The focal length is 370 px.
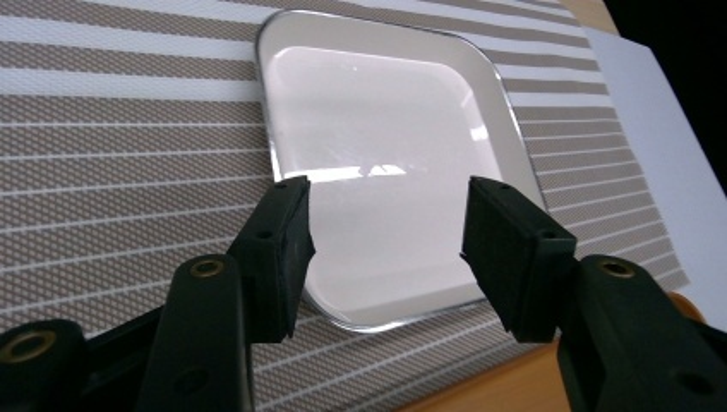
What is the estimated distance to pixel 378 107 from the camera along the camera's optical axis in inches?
7.86

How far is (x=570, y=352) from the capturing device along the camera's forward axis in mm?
72

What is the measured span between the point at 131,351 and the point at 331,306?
0.095 metres

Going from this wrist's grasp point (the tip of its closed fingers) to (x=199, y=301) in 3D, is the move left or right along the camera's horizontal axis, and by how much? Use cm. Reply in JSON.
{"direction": "left", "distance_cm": 3.8}

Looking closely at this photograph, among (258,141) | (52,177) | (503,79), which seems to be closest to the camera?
(52,177)

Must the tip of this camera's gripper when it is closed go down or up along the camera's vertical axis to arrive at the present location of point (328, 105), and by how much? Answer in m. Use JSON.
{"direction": "up", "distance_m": 0.052}

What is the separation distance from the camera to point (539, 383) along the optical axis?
0.184 metres

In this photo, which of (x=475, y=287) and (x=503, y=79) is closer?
(x=475, y=287)

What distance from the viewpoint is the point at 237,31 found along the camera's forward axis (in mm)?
180

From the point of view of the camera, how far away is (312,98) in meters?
0.183

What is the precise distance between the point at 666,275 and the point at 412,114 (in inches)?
9.18

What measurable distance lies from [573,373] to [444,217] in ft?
0.425

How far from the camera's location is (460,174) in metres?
0.211

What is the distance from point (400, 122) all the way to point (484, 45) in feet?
0.341

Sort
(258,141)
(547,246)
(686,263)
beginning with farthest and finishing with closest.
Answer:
(686,263), (258,141), (547,246)

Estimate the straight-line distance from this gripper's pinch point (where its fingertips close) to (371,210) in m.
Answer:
0.066

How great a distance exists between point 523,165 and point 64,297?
0.219 meters

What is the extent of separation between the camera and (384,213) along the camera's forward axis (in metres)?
0.181

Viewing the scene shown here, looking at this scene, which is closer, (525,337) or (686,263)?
(525,337)

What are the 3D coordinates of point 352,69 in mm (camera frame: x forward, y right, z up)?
(200, -6, 73)

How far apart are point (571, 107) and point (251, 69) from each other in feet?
0.786

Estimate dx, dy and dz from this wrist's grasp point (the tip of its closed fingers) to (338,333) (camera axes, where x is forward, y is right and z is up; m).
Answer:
(0.043, -0.020, -0.051)

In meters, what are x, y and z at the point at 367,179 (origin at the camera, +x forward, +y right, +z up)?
(0.182, 0.002, 0.013)

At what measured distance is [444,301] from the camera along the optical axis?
7.07 inches

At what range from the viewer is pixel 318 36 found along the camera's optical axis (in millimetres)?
189

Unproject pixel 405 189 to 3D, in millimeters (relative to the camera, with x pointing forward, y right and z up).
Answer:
(190, 21, 8)

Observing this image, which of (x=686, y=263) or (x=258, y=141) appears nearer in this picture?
(x=258, y=141)
